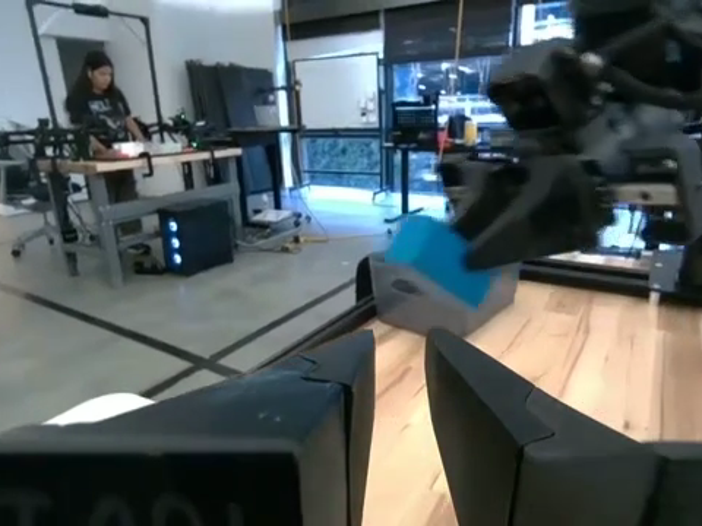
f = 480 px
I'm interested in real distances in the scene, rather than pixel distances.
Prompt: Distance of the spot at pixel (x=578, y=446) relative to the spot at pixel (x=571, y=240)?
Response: 0.8 ft

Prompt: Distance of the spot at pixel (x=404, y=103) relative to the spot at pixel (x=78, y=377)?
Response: 12.5 ft

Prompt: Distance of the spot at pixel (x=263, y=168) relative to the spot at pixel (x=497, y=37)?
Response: 8.5 ft

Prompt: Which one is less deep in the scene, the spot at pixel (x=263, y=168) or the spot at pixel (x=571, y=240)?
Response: the spot at pixel (x=571, y=240)

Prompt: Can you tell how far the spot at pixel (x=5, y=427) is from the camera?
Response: 6.0 ft

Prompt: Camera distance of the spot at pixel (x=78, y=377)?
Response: 7.2 ft

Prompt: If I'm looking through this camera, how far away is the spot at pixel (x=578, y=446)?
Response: 0.2 ft

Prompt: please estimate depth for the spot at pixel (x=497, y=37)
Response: 14.7 ft

